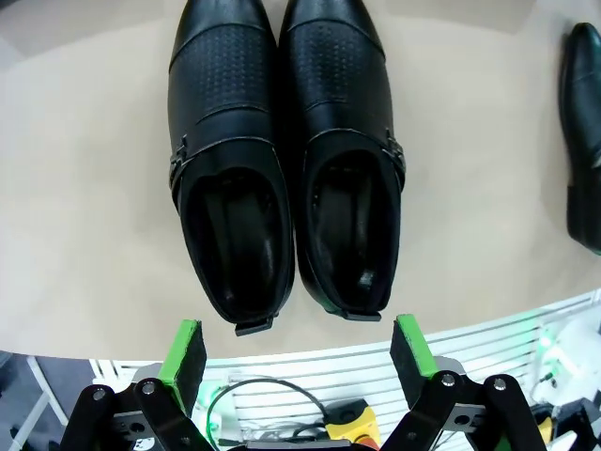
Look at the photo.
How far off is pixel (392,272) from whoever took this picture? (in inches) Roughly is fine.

about 9 inches

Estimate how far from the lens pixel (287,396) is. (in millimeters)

about 508 millimeters

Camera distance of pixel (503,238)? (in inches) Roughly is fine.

about 13 inches

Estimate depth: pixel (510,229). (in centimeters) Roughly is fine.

about 32 centimeters

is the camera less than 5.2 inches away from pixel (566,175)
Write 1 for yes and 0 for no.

0

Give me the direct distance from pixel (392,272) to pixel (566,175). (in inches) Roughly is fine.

about 11 inches

